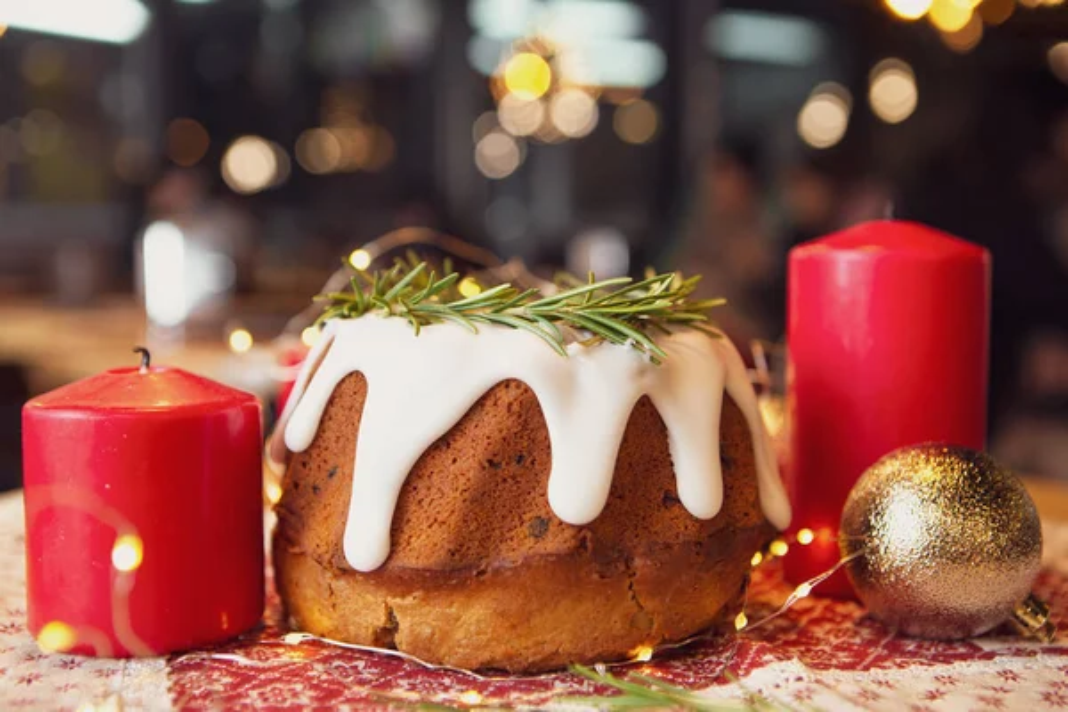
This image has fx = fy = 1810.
> Does point [807, 515] appear closer to the camera than the christmas ornament in this picture?
No
> The rosemary sprig at [531, 305] is how far from the camera?
Roughly 0.600 meters from the viewpoint.
> distance camera the red candle at [876, 364]
Its depth is about 0.670 meters.
